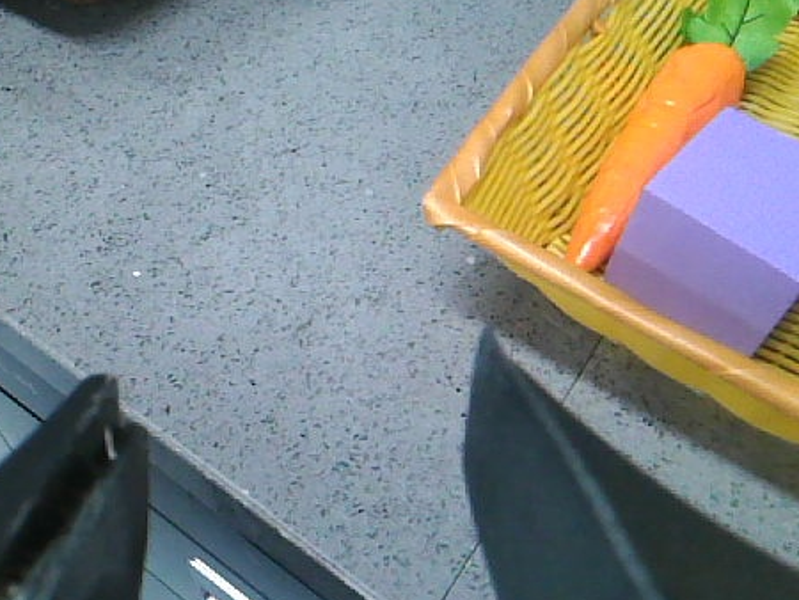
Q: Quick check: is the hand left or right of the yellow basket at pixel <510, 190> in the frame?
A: Left
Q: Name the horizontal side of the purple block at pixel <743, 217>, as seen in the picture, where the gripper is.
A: Left
